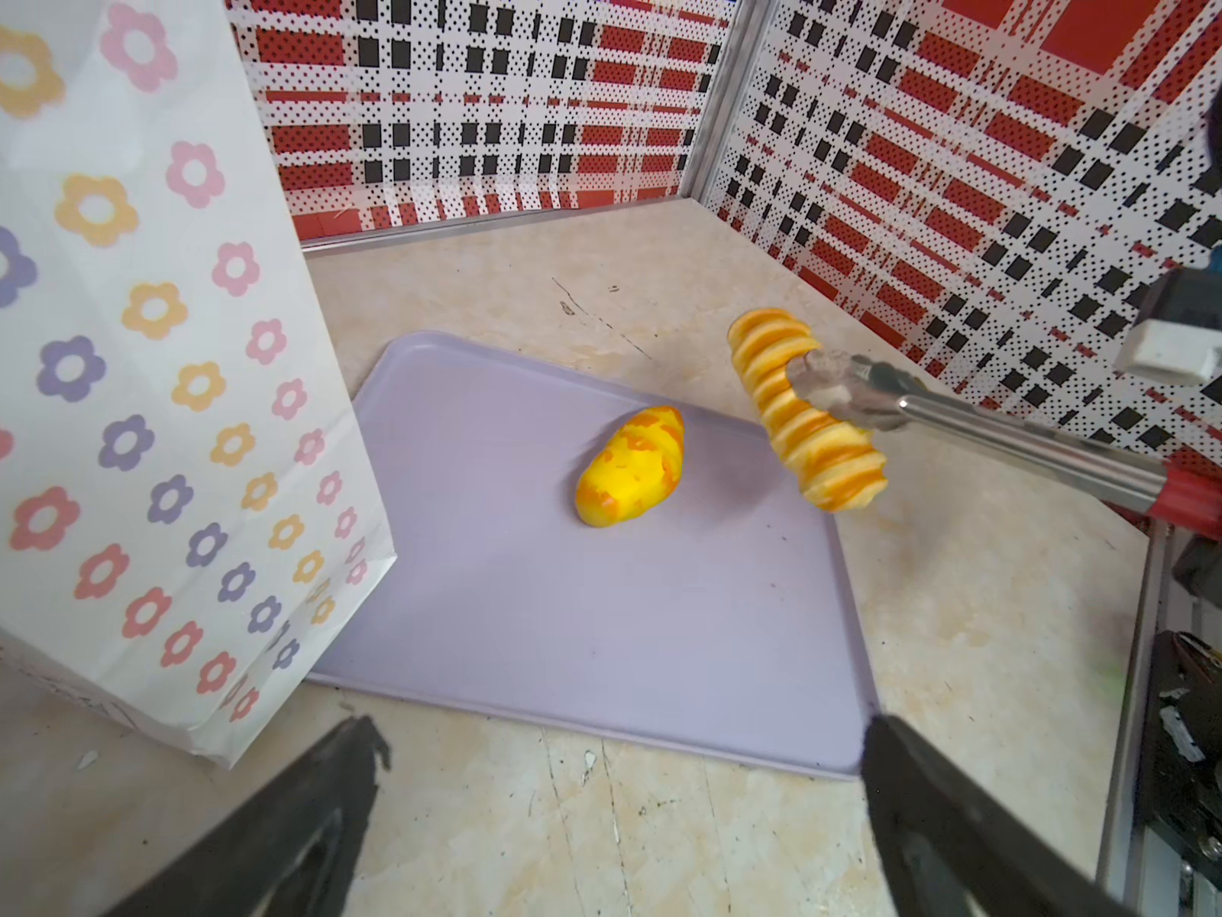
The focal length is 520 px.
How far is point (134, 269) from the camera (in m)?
0.119
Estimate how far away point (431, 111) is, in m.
0.533
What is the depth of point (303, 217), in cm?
51.3
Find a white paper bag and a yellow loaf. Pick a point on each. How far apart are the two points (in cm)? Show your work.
White paper bag: pixel (132, 510), depth ≈ 13.8 cm
Yellow loaf: pixel (825, 450), depth ≈ 31.2 cm
Gap in the image plane ≈ 25.6 cm
Depth gap = 31.2 − 13.8 = 17.4 cm
Distance = √(gap in the image plane² + depth gap²) = √(25.6² + 17.4²) = 31.0 cm
